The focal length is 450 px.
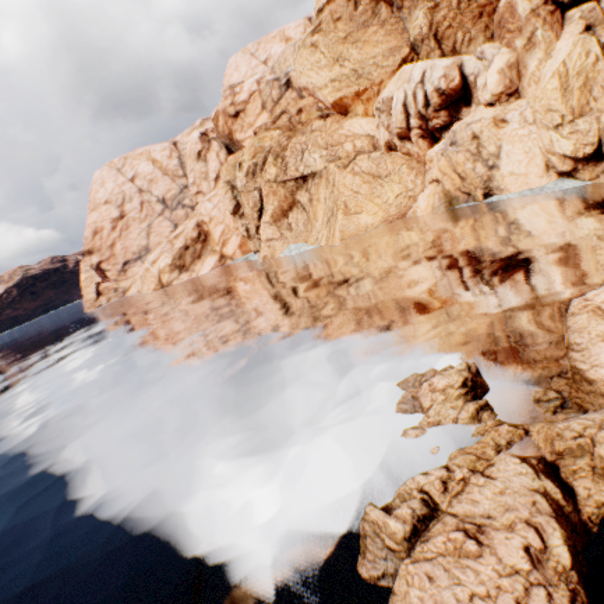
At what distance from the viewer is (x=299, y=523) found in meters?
10.0

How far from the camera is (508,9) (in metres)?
32.7

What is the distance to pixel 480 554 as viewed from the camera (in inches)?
266

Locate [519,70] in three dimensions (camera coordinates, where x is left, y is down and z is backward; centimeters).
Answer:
(-1705, -1818, -3277)

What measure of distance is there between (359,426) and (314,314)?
12.0 meters

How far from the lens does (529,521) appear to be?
6887 millimetres

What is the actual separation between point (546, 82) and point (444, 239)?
1133 centimetres

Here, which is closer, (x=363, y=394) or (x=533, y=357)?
(x=533, y=357)

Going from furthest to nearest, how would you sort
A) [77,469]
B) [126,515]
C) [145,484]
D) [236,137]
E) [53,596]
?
[236,137], [77,469], [145,484], [126,515], [53,596]

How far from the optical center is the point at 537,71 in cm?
3045

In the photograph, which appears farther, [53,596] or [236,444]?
[236,444]

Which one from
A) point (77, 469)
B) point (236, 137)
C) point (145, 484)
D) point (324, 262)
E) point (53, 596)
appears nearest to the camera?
point (53, 596)

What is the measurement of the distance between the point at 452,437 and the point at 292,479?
4.05 meters

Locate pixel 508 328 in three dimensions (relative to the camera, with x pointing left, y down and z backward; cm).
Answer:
(-659, 79, -1414)

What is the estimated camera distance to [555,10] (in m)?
30.0

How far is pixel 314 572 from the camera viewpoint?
871 centimetres

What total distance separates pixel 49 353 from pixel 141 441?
40.0 metres

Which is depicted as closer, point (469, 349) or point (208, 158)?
point (469, 349)

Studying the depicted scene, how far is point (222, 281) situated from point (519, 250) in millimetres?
36484

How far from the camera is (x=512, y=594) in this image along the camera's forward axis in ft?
20.4

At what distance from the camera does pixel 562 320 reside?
13.3m

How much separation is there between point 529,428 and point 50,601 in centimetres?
1149

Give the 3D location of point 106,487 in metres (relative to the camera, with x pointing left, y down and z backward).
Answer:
(6.31, 5.92, -15.38)
